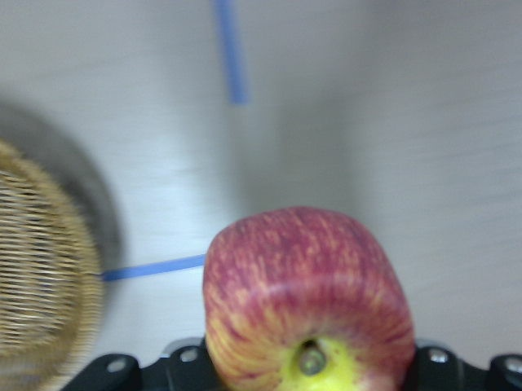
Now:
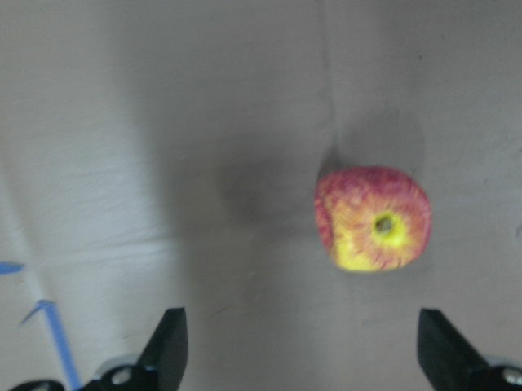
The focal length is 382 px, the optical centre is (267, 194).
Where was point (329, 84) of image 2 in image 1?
out of view
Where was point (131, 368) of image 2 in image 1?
on the gripper
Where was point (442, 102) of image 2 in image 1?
out of view
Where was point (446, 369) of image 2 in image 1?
on the gripper
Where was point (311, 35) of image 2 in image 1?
out of view
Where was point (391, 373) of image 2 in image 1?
out of view
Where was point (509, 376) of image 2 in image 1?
on the gripper
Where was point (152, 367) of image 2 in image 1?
on the gripper
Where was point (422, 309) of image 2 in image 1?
on the gripper
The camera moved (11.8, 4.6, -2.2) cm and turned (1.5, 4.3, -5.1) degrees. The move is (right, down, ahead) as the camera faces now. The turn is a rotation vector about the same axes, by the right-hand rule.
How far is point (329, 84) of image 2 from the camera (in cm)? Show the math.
Same point in image 1: out of view, so can't triangulate
Estimated depth ≈ 26.6 cm
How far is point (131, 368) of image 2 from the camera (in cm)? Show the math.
Same point in image 1: it moves with the camera, so can't triangulate
Estimated depth ≈ 10.1 cm
